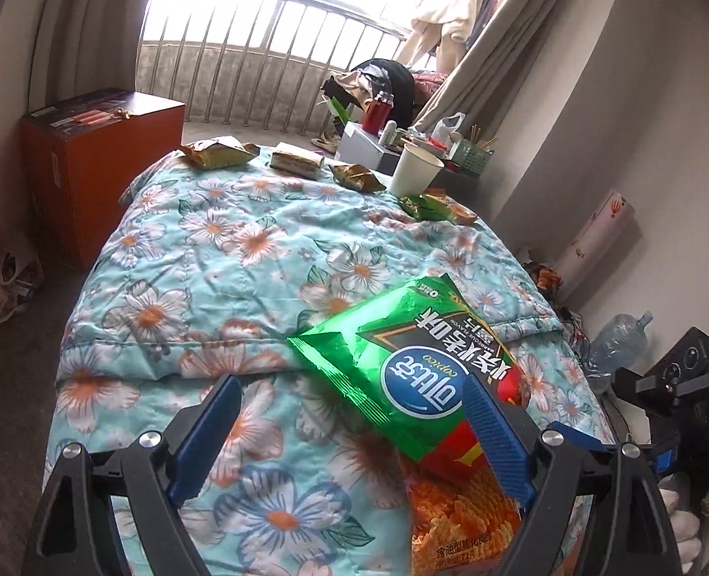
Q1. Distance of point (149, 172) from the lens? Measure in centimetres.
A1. 41.6

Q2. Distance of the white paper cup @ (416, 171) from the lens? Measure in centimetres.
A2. 45.1

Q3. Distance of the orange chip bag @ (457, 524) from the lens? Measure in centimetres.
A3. 13.6

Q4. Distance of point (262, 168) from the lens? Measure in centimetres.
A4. 39.4

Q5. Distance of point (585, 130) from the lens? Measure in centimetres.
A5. 107.6

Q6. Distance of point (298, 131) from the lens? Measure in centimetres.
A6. 211.2

